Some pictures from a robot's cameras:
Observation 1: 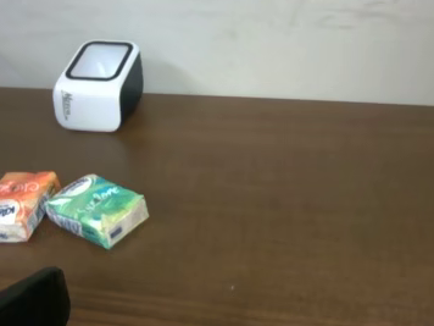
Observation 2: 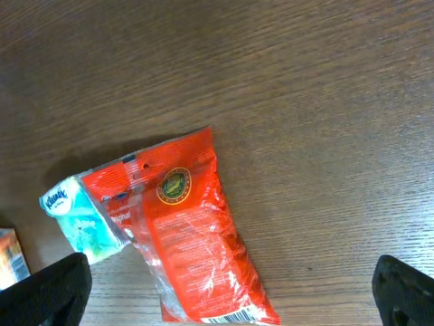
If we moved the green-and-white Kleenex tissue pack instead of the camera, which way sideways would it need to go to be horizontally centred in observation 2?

right

